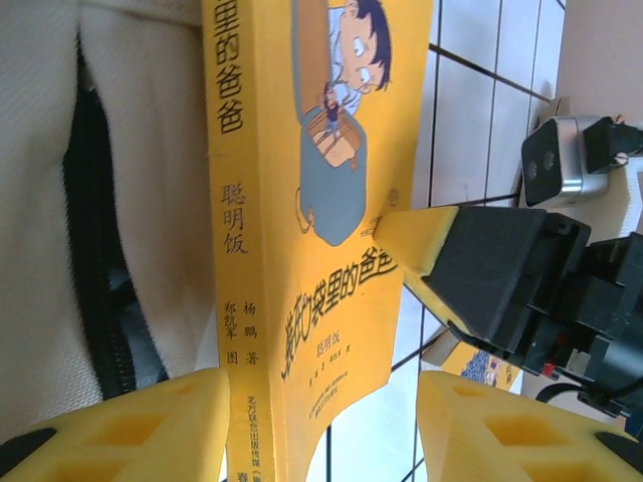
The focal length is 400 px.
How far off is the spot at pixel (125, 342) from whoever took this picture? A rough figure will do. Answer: 0.11 m
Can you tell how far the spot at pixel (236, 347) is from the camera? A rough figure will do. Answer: 0.10 m
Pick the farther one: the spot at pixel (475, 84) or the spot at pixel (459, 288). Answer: The spot at pixel (475, 84)
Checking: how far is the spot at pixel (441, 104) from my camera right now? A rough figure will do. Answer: 0.26 m
